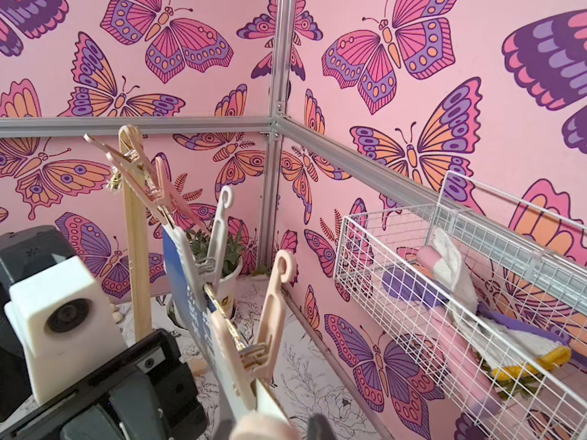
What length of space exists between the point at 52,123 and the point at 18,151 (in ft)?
0.289

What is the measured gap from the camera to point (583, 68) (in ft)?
1.259

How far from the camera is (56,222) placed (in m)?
0.771

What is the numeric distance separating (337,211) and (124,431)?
2.040 feet

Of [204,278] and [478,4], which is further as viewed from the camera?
[478,4]

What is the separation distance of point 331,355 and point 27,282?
71.8cm

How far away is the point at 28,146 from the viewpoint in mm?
696

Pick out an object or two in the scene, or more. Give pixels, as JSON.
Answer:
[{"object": "wire basket", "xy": [550, 306]}]

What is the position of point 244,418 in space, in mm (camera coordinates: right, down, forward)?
(-12, 43, 84)

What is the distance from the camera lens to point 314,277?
2.832 feet

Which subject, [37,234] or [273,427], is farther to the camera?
[37,234]

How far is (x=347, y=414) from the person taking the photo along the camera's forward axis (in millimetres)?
670

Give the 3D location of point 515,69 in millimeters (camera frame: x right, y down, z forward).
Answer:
(251, -159, 439)

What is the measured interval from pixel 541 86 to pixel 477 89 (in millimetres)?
75

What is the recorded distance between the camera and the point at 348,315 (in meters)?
0.757

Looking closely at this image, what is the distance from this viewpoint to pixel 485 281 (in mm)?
490

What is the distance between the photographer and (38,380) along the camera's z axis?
0.167 m

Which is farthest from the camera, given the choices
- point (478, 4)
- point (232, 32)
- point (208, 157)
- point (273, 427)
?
point (208, 157)
